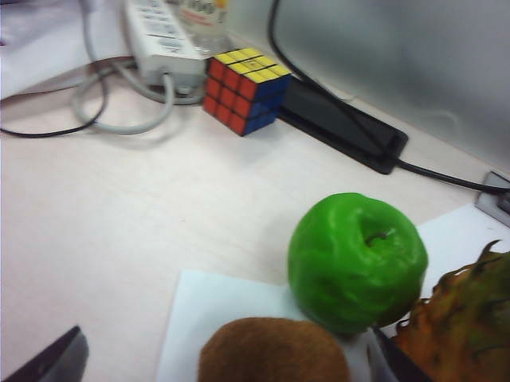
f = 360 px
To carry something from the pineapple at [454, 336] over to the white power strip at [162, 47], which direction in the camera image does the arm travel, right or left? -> left
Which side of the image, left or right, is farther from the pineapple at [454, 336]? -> left
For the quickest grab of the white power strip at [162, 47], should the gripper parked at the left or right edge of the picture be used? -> left
